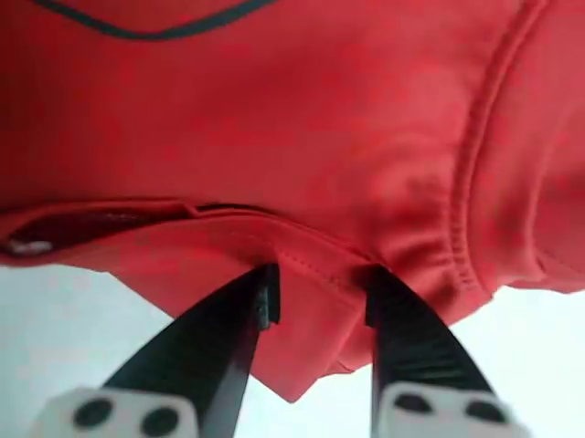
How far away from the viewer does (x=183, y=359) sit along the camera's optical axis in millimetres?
90

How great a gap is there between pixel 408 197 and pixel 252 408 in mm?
112

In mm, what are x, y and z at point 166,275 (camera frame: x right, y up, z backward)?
(-46, -19, -140)

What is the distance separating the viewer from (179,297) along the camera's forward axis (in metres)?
0.141

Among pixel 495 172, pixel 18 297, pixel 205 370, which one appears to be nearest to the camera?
pixel 205 370

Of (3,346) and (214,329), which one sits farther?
(3,346)

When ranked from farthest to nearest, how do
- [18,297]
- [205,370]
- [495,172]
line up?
[18,297]
[495,172]
[205,370]

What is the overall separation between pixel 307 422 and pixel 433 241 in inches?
3.95

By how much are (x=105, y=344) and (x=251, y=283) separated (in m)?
0.081

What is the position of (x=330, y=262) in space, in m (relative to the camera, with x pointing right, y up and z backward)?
(0.009, -0.014, -0.135)

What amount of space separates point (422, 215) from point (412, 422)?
71 mm

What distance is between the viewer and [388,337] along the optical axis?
97mm

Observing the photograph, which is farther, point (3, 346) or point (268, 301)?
point (3, 346)

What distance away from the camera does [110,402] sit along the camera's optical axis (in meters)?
0.074

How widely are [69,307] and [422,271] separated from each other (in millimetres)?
130

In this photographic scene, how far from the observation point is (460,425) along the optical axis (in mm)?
71

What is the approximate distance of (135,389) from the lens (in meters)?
0.080

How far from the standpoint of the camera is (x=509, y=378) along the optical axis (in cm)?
16.3

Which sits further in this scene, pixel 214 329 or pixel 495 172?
pixel 495 172

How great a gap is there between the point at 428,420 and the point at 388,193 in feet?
0.228

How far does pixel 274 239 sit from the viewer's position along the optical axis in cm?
13.3

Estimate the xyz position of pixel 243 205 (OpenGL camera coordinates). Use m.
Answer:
(-0.018, 0.004, -0.129)

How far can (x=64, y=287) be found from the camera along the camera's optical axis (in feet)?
0.503
